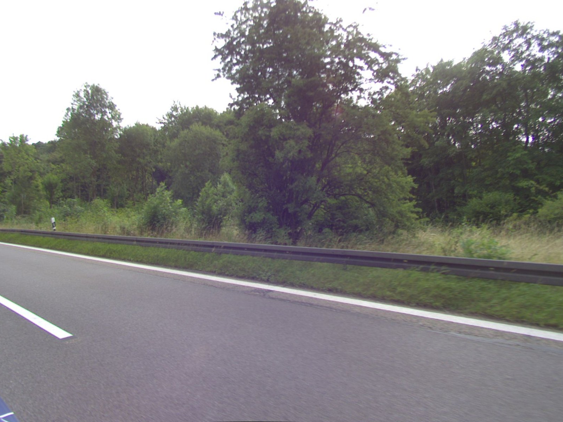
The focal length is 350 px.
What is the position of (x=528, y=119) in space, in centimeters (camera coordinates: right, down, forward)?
(2088, -759, 3131)

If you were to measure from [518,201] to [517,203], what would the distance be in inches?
147

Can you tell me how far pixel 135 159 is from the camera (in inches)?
2315

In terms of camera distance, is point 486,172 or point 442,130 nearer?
point 486,172

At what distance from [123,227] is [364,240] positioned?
43.7 ft

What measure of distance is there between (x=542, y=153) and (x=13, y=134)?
78894mm

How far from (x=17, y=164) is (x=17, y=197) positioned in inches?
326

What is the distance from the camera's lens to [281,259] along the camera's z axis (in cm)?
830

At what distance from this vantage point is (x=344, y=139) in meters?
11.8

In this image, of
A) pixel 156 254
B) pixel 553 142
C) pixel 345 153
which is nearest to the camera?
pixel 156 254

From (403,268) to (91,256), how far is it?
36.8 feet

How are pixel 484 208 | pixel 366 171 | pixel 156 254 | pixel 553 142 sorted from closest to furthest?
pixel 156 254 → pixel 366 171 → pixel 484 208 → pixel 553 142

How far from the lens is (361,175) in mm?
11770

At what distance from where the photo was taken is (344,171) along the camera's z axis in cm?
1239

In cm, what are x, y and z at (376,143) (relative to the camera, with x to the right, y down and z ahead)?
(298, -207, 1136)

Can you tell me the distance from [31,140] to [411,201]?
75094mm

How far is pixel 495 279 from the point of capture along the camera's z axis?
19.3 ft

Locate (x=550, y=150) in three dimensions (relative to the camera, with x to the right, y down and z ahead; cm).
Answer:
(2160, -478, 2998)

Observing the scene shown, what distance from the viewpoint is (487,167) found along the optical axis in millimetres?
33822

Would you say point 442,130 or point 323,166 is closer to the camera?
point 323,166

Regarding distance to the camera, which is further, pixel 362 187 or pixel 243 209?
pixel 243 209

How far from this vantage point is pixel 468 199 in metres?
29.4

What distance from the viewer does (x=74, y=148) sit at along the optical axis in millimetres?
47490
